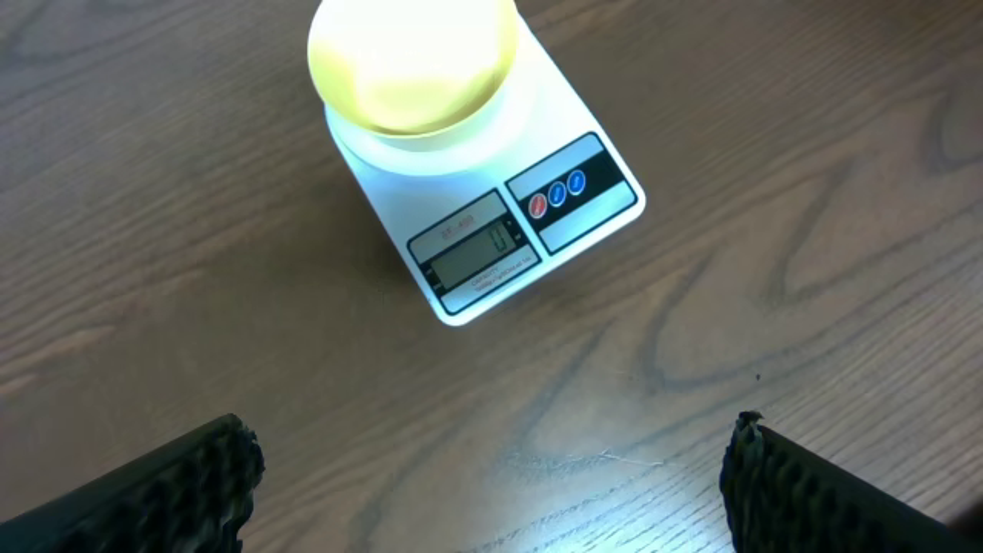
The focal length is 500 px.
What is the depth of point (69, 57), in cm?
38.7
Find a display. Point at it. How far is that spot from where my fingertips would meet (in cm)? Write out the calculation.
Where the fingertips would meet: at (490, 453), depth ≈ 9.5 cm
Display: at (489, 245), depth ≈ 31.4 cm
Forward = object depth - fingertip depth = 31.4 - 9.5 = 21.9 cm
Right of the fingertips ≈ -0.3 cm
Down from the fingertips ≈ -5.4 cm
Distance = sqrt(forward^2 + right^2 + down^2) = sqrt(21.9^2 + (-0.3)^2 + (-5.4)^2) = 22.6 cm
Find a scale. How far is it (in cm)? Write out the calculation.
Position in the image: (499, 192)
Opposite edges: (383, 222), (584, 104)
Apparent span = sqrt((584 - 383)^2 + (222 - 104)^2) = 233 px
True span ≈ 15.1 cm
Distance from the camera = focal length * true span / apparent span = 500 * 15.1 / 233 = 32.4 cm
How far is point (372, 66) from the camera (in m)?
0.312
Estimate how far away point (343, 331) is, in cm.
32.6
